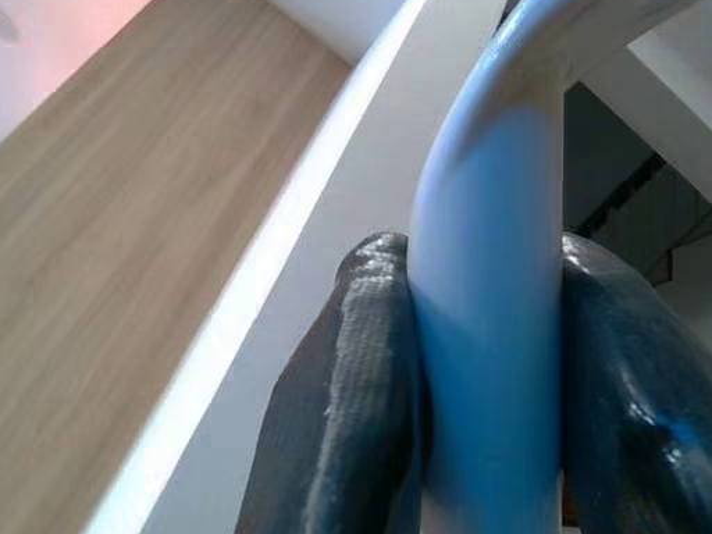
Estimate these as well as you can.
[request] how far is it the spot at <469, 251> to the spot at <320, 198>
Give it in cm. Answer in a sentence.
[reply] In the real scene, the spot at <469, 251> and the spot at <320, 198> are separated by 68.3cm, point to point.
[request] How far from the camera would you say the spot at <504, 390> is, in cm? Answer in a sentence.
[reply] The spot at <504, 390> sits 7.0cm from the camera.
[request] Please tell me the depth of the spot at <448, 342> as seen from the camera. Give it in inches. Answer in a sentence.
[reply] The z-distance from the camera to the spot at <448, 342> is 2.8in.
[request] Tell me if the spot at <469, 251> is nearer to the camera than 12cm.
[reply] Yes
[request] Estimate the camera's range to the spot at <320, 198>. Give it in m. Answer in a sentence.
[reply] The distance from the camera to the spot at <320, 198> is 0.742m.
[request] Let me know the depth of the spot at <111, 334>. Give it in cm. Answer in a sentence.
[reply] The z-distance from the camera to the spot at <111, 334> is 104.0cm.
